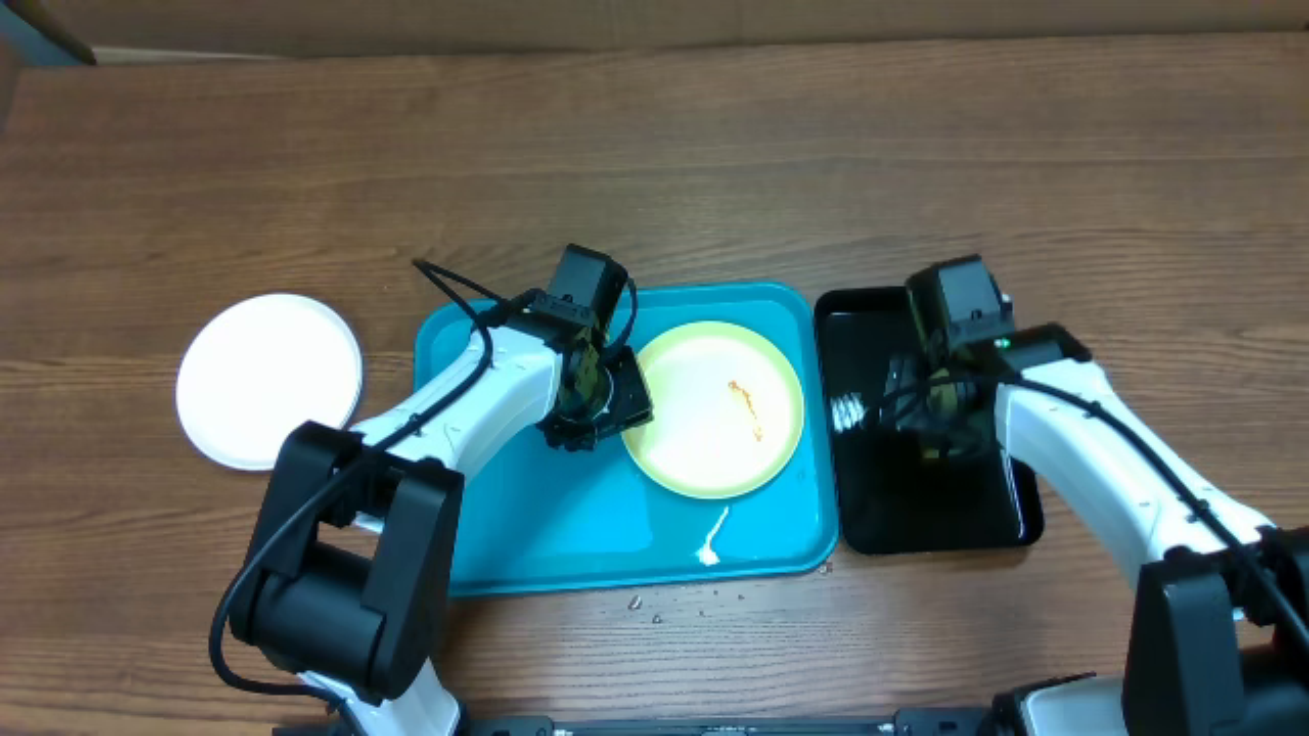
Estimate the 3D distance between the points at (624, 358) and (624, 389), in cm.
2.9
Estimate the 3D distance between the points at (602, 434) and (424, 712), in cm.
28.9
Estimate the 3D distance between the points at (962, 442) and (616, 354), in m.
0.309
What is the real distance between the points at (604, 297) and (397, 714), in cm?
34.6
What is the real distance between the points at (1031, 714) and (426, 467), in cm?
47.0
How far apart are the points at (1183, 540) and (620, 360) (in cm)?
48.9
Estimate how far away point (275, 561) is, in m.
0.474
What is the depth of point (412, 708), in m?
0.603
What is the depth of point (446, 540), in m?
0.487
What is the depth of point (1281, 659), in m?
0.456
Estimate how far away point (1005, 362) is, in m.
0.608
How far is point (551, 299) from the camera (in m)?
0.733
